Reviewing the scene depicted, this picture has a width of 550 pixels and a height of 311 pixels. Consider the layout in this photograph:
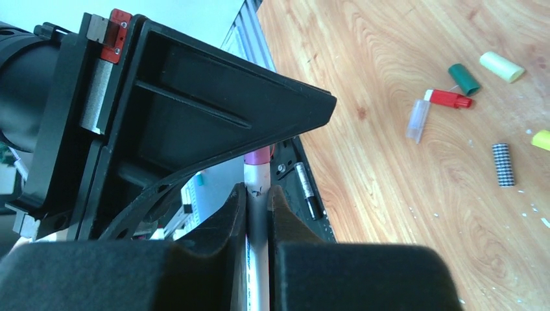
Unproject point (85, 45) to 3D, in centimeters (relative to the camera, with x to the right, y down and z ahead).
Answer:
(-6.8, -4.0, 10.0)

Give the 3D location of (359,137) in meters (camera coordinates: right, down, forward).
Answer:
(0.110, -0.020, 0.350)

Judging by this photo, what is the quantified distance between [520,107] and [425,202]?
11.3cm

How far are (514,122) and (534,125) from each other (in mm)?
12

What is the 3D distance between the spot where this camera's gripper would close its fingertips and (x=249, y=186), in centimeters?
1.9

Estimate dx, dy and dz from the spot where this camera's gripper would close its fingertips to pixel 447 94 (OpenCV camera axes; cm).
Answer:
(16.9, -7.5, 10.7)

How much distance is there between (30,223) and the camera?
103 millimetres

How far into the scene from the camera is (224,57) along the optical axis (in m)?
0.111

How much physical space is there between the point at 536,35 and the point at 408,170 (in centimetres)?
14.9

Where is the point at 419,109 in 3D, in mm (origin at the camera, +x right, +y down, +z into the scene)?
(150, -45, 282)

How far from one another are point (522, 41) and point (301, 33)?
11.67 inches

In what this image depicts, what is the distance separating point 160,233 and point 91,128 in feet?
3.327

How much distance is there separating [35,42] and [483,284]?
0.350m

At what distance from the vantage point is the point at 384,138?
322 mm

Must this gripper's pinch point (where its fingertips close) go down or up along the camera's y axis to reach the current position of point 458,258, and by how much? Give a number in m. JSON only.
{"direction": "down", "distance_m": 0.077}

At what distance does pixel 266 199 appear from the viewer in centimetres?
11.9

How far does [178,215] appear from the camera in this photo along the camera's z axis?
0.871 meters

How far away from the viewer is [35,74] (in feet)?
0.383

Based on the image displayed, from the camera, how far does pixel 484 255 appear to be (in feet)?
0.780

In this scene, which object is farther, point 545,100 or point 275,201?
point 545,100

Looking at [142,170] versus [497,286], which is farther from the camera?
[497,286]

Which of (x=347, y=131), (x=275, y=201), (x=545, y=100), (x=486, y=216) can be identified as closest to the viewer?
(x=275, y=201)

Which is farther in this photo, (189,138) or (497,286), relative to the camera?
(497,286)

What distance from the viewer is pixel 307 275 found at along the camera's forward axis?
0.031 metres

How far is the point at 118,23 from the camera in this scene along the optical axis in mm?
103

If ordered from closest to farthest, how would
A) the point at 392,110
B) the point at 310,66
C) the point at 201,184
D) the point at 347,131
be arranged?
1. the point at 392,110
2. the point at 347,131
3. the point at 310,66
4. the point at 201,184

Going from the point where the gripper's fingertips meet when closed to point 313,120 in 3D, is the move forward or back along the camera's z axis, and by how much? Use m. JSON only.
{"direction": "back", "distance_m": 0.032}
